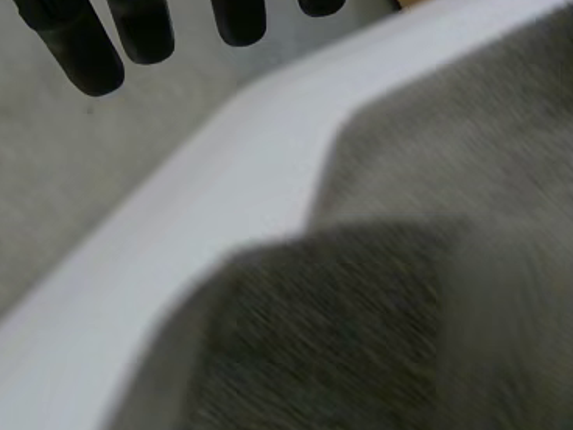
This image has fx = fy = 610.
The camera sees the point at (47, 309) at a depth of 575mm.
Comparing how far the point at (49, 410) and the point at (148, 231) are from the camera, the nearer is the point at (49, 410).
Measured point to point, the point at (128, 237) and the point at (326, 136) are 233mm apart.
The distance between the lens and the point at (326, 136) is 499mm.
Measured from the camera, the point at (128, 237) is 610mm away.
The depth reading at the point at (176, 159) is 783mm.
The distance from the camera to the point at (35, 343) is 515mm.
